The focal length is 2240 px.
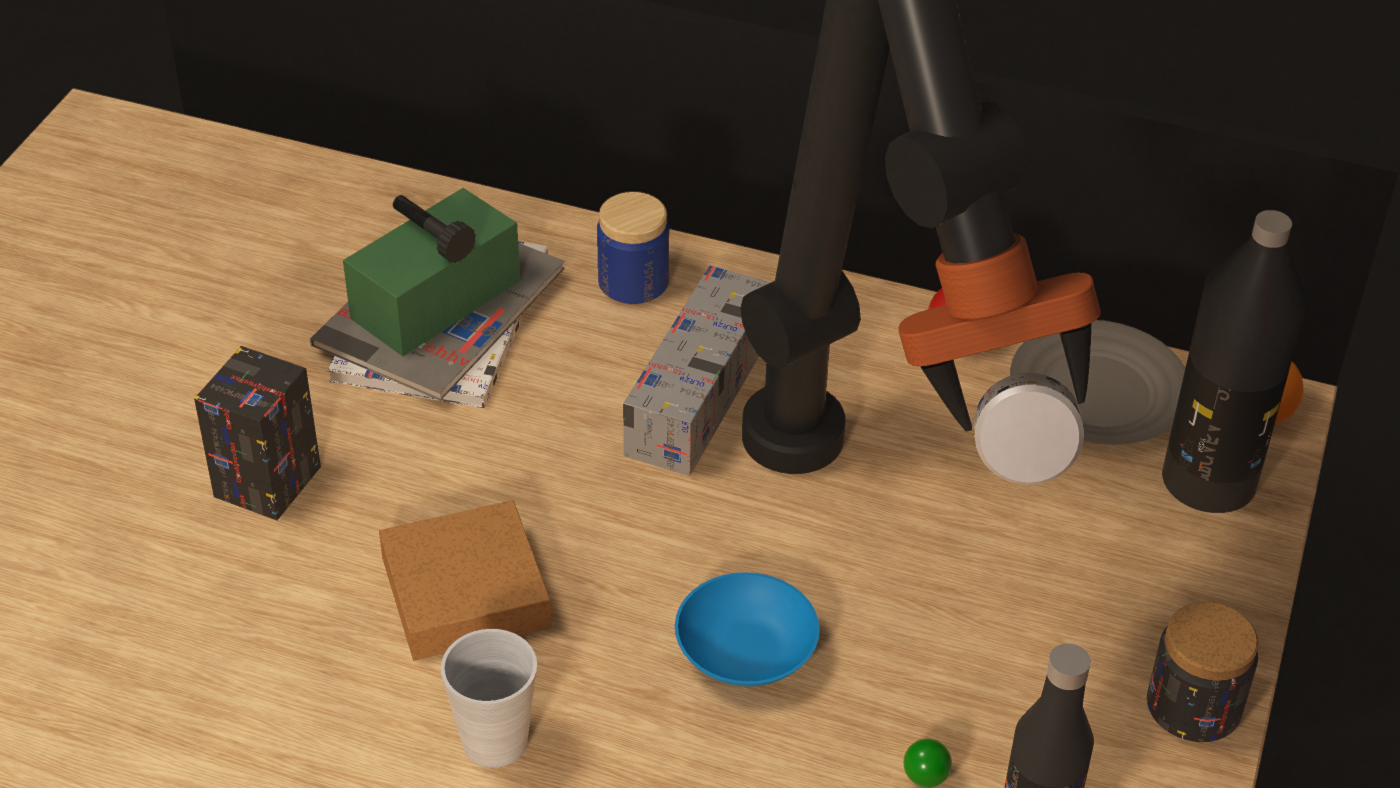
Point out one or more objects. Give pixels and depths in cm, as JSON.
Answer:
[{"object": "bottle", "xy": [1236, 371], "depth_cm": 193.6}, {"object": "box", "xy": [258, 432], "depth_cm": 195.6}]

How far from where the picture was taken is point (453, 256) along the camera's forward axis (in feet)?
6.98

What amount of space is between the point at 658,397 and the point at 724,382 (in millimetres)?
79

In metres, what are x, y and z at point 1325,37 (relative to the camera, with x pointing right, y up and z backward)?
(1.128, 0.643, -4.036)

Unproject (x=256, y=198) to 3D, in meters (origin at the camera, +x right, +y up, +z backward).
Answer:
(-0.469, 0.207, -2.365)

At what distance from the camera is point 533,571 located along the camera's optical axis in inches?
76.51

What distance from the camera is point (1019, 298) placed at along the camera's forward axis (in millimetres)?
1702

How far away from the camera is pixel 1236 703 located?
1.84 metres

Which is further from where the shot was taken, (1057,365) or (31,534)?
(1057,365)

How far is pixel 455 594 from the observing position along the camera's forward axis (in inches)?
75.72

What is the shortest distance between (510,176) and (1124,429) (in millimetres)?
885

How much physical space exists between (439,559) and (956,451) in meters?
0.50

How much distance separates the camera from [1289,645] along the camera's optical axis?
3.02m

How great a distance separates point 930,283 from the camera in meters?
2.56

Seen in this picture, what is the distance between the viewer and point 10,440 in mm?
2102

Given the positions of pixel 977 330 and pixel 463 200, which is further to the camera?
pixel 463 200

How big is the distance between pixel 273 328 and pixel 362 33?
0.52m
